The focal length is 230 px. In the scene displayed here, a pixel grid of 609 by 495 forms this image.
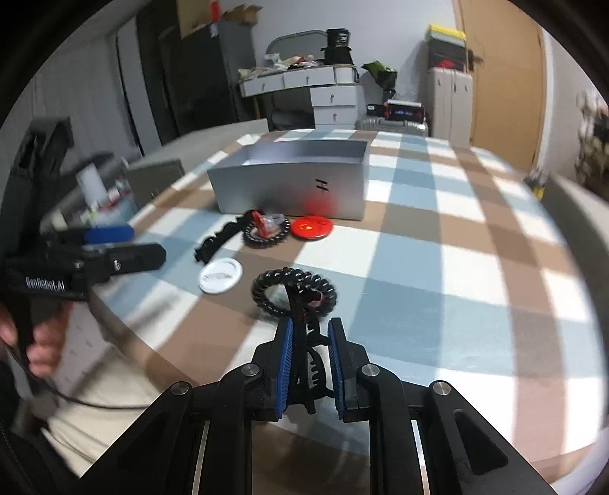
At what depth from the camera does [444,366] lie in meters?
0.12

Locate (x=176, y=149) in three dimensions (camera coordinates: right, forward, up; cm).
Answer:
(-40.1, 55.1, 34.1)

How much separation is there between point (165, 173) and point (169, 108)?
2.29 m

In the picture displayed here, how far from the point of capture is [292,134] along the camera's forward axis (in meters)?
0.58

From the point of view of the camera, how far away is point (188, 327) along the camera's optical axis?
162 millimetres

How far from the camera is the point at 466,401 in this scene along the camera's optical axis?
5.4 centimetres

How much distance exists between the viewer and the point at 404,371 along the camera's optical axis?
0.12 metres

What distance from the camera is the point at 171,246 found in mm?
246

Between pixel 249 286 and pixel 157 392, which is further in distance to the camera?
pixel 249 286

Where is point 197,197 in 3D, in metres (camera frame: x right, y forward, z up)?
(-0.187, 0.344, 0.110)

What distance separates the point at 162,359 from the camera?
14.0cm

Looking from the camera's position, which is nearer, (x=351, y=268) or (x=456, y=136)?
(x=351, y=268)

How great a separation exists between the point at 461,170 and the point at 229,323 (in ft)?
1.40

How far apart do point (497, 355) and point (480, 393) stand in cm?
3.2

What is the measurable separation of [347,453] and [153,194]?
0.76 m

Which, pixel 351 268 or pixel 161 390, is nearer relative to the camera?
pixel 161 390

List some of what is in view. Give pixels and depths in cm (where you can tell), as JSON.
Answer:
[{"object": "coil hair tie", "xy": [293, 291]}, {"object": "silver box", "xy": [289, 187], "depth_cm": 23.5}, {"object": "black hair clip", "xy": [305, 335], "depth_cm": 11.8}]

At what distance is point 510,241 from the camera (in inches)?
7.58
